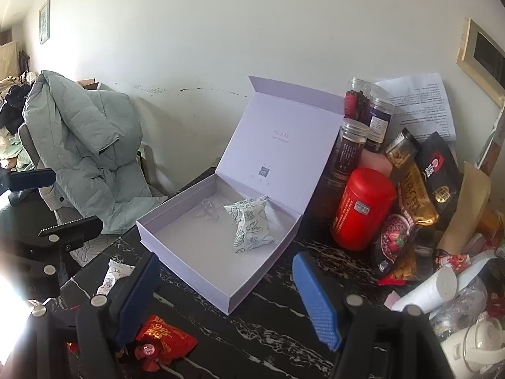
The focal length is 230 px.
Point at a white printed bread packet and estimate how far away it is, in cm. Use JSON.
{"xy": [247, 213], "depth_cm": 41.0}
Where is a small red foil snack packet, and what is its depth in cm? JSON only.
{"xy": [165, 344], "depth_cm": 24.2}
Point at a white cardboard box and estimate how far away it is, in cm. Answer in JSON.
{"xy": [275, 155], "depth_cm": 45.9}
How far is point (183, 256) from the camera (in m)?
0.397
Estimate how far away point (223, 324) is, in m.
0.300
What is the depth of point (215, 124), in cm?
72.9
